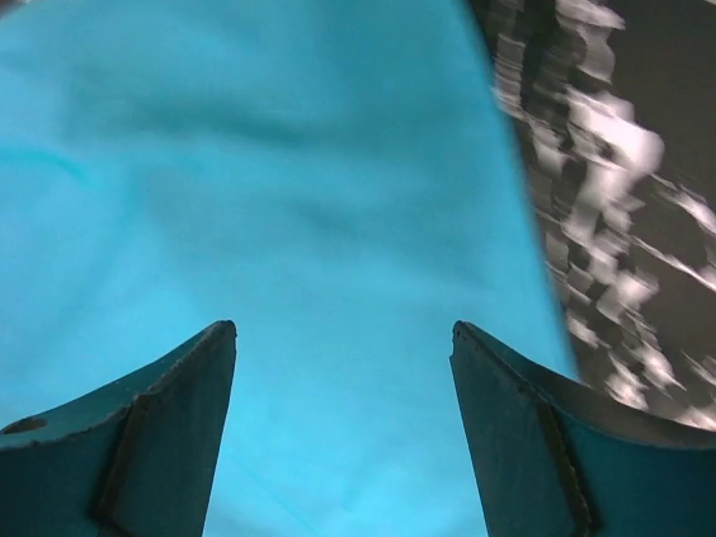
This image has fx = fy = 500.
foreground pick, the spot at x=458, y=460 vs the spot at x=334, y=220:
the spot at x=334, y=220
foreground pick, the spot at x=189, y=19 vs the spot at x=302, y=302:
the spot at x=189, y=19
camera-to-spot at x=161, y=155 distance:
19.9 cm
range to the spot at x=79, y=140:
19.8 cm
the spot at x=574, y=136 camera range:
19.2 cm
Distance (the spot at x=458, y=460, the spot at x=189, y=19):
22.0 cm
